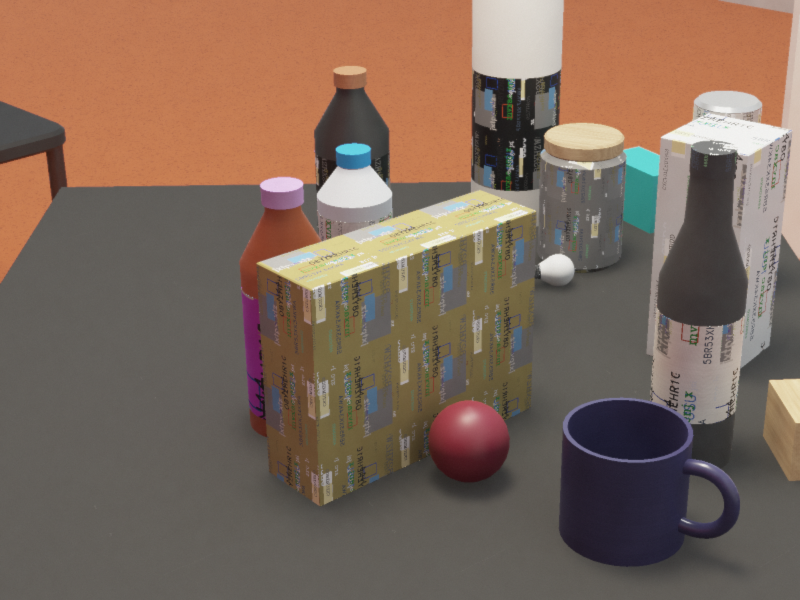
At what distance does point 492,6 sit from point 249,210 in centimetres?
33.7

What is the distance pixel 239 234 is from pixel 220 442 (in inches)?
16.13

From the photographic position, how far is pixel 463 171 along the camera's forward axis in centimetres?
341.0

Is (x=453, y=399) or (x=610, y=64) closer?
(x=453, y=399)

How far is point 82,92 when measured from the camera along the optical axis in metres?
4.072

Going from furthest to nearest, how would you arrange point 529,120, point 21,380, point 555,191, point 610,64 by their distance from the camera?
point 610,64 > point 529,120 > point 555,191 > point 21,380

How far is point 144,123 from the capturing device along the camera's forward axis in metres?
3.795

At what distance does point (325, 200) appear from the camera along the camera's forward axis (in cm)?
121.9

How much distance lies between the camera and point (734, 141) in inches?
41.94

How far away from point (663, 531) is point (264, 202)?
352mm

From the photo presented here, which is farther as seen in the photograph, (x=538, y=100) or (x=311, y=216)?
(x=311, y=216)

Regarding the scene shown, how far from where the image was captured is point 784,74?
163.12 inches

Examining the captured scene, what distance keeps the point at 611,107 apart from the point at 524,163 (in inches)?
100.67

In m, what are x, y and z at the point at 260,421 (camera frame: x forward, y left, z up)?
(1.042, 0.103, -0.090)

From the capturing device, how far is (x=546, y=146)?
1.285 metres

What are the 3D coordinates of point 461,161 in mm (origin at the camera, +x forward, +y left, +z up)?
(3477, -152, 343)

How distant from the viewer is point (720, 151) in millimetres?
913
